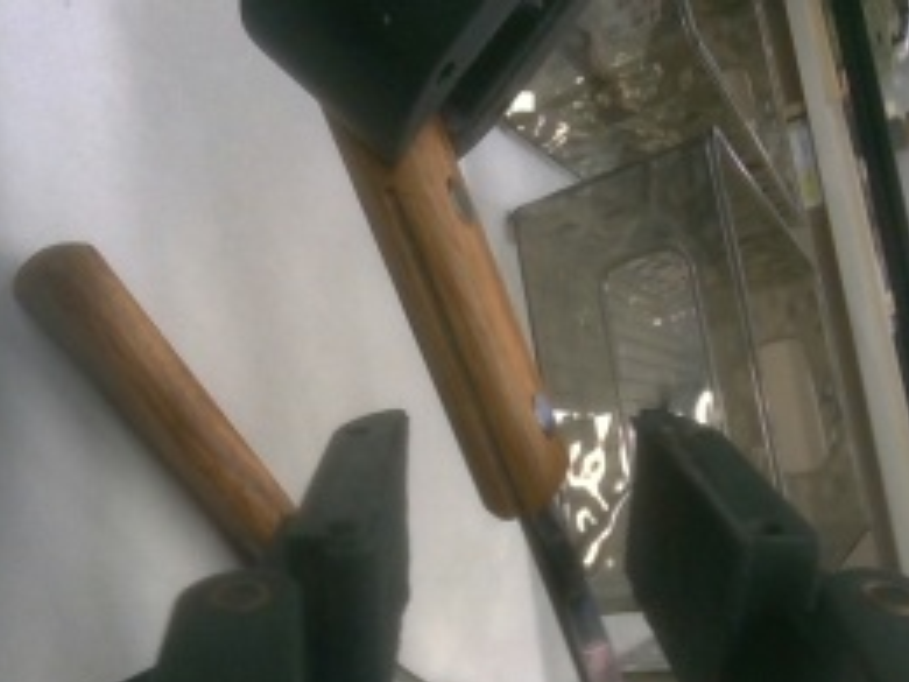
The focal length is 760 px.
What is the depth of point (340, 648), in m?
0.07
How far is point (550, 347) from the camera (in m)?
0.27
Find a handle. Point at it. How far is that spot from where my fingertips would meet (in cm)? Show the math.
Where the fingertips would meet: at (513, 464), depth ≈ 11.2 cm
Handle: at (71, 292), depth ≈ 11.1 cm
Forward = object depth - fingertip depth = 11.1 - 11.2 = -0.1 cm
Right of the fingertips ≈ -6.5 cm
Down from the fingertips ≈ -2.5 cm
Distance = √(forward² + right² + down²) = √((-0.1)² + (-6.5)² + (-2.5)²) = 7.0 cm
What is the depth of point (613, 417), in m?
0.25
